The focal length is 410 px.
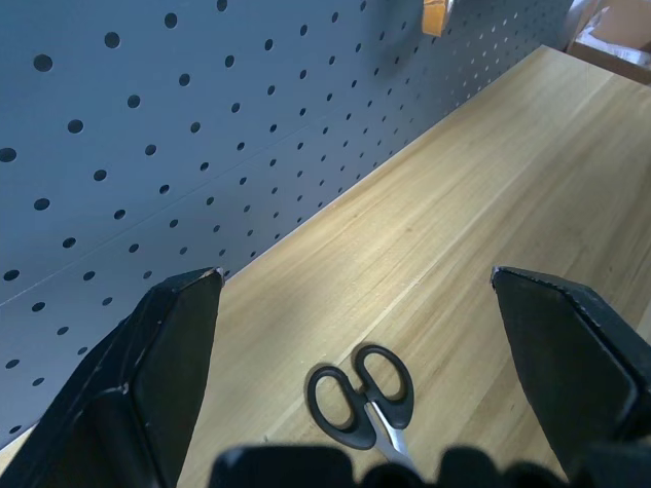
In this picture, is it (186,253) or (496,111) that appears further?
(496,111)

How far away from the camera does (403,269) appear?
31.0 cm

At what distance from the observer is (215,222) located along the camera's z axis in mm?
248

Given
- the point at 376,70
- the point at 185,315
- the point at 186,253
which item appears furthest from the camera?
the point at 376,70

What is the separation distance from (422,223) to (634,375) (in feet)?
0.92

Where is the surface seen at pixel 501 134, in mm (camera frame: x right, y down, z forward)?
(183, -115, 421)

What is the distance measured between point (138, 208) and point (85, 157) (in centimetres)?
3.9

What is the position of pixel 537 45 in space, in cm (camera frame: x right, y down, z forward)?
(27.8, -26.1, 52.7)

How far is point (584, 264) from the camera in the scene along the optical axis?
12.69 inches

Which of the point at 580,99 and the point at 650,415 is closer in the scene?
the point at 650,415

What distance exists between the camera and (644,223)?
35.8cm

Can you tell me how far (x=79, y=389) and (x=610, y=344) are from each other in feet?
0.28

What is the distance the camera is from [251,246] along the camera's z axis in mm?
294

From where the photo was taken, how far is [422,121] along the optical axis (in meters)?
0.39

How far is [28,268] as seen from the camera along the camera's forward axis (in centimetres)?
17.4

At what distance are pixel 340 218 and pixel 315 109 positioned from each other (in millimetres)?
105

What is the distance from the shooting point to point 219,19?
6.75 inches

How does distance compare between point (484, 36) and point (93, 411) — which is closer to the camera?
point (93, 411)

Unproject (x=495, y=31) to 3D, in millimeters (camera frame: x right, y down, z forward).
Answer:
(170, -214, 404)

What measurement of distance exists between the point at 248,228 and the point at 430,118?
0.23 metres

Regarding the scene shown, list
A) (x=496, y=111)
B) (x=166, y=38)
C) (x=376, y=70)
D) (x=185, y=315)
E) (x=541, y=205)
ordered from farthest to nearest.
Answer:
(x=496, y=111), (x=541, y=205), (x=376, y=70), (x=166, y=38), (x=185, y=315)

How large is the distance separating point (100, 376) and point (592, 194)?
0.43m

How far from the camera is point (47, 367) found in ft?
0.71
